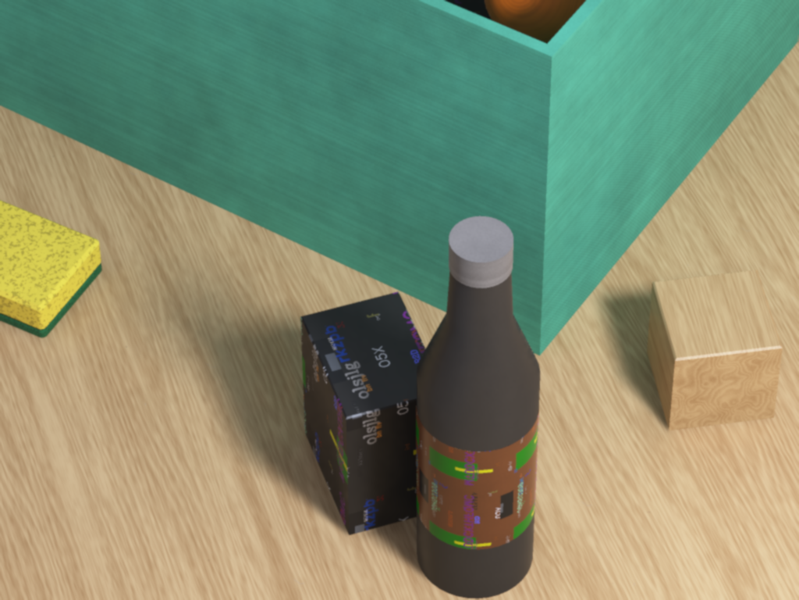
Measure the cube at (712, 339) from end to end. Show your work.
Physical span ≈ 7.9 cm
Edges: (705, 276), (723, 423)
Span in the image = sqrt((723 - 705)^2 + (423 - 276)^2) = 148 px
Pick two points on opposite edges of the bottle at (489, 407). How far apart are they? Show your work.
Physical span ≈ 5.9 cm
Edges: (417, 407), (538, 407)
Span in the image = 538 - 417 = 121 px
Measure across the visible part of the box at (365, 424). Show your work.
Physical span ≈ 11.9 cm
Edges: (361, 301), (370, 529)
Span in the image = sqrt((370 - 361)^2 + (529 - 301)^2) = 228 px
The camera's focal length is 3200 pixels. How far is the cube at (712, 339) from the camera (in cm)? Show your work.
Distance = focal length * physical span / span in the image = 3200 * 7.9 / 148 = 170.8 cm
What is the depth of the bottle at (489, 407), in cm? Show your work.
Distance = focal length * physical span / span in the image = 3200 * 5.9 / 121 = 156.0 cm
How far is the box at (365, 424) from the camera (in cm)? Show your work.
Distance = focal length * physical span / span in the image = 3200 * 11.9 / 228 = 167.0 cm
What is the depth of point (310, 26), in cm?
167.3
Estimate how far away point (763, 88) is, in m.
1.888
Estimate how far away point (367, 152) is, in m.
1.714
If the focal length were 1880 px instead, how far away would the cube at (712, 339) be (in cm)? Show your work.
Distance = focal length * physical span / span in the image = 1880 * 7.9 / 148 = 100.4 cm
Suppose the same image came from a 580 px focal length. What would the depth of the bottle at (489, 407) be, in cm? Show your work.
Distance = focal length * physical span / span in the image = 580 * 5.9 / 121 = 28.3 cm
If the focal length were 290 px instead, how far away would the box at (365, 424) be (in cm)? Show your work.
Distance = focal length * physical span / span in the image = 290 * 11.9 / 228 = 15.1 cm
